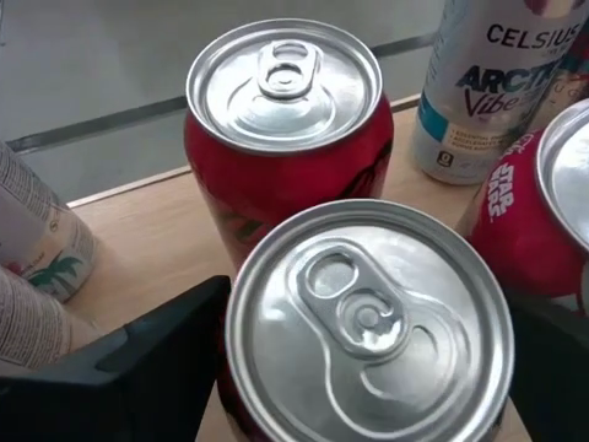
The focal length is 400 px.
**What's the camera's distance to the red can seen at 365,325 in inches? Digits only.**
2.8

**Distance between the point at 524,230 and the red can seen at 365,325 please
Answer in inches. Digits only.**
2.0

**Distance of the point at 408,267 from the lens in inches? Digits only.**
3.1

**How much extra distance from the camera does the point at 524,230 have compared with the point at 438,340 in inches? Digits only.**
0.9

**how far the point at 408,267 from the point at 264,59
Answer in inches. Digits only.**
2.8

